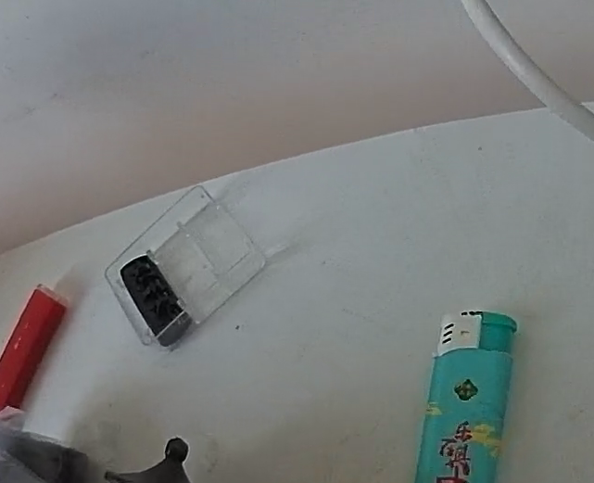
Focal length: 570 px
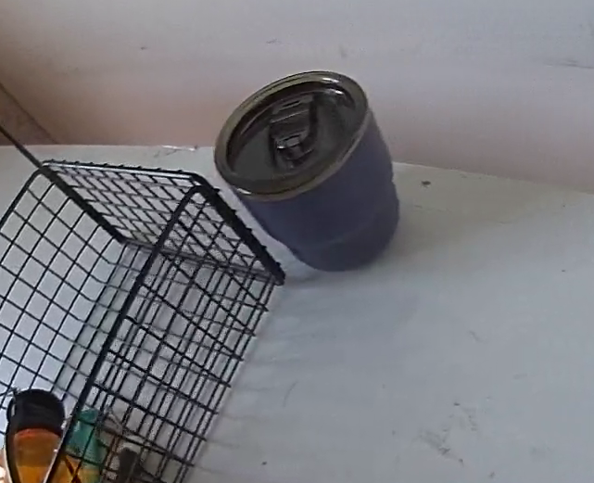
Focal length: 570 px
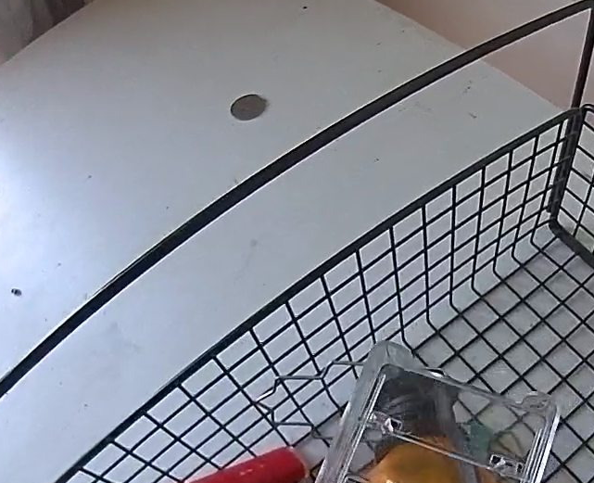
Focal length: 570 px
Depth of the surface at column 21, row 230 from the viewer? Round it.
0.37 metres
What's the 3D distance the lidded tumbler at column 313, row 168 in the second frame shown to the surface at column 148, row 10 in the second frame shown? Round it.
0.33 metres
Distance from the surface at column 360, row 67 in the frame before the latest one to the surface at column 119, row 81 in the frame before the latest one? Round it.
0.29 metres
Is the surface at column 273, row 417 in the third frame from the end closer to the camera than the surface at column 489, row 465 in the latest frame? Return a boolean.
False
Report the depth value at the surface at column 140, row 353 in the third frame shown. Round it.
0.29 metres
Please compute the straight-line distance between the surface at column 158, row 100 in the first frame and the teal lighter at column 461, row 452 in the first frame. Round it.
0.27 metres
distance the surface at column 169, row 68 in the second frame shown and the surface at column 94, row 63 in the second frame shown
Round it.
0.11 metres
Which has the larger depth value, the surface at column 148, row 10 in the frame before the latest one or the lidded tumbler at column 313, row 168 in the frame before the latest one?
The surface at column 148, row 10 in the frame before the latest one
